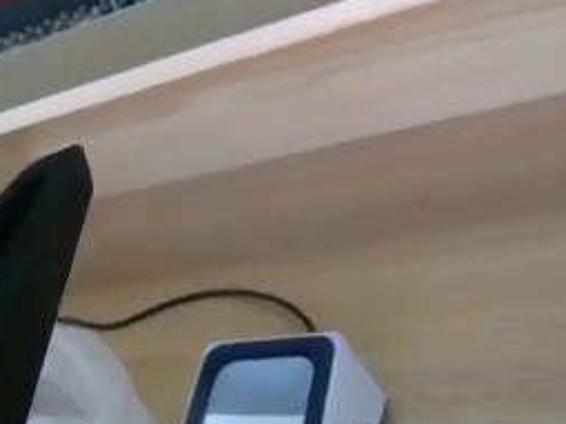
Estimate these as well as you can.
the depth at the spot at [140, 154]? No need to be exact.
75cm.

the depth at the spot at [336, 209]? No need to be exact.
62cm.

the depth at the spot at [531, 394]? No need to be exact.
41cm.

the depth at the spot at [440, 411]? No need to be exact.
43cm.

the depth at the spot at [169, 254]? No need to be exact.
68cm.

